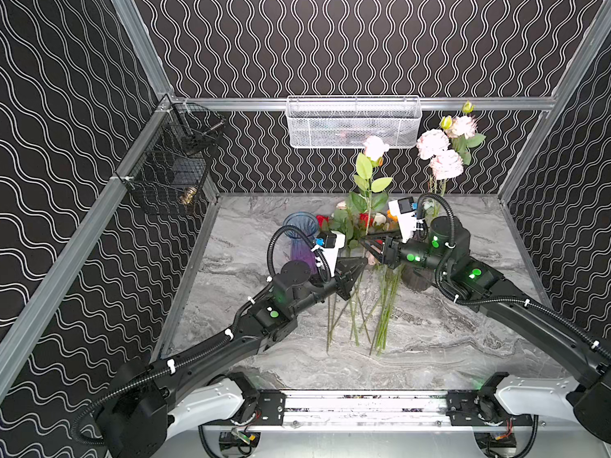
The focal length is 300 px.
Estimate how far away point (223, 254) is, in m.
1.048
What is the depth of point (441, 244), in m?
0.538
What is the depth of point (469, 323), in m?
0.901
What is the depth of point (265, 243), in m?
1.079
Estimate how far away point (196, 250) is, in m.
1.120
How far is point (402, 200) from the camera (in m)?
0.628
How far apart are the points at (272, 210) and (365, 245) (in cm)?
60.0
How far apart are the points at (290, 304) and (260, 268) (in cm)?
48.0
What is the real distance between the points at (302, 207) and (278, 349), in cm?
54.3
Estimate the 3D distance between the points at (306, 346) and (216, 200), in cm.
71.8
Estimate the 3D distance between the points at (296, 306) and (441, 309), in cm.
51.4
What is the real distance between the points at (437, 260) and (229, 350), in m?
0.393
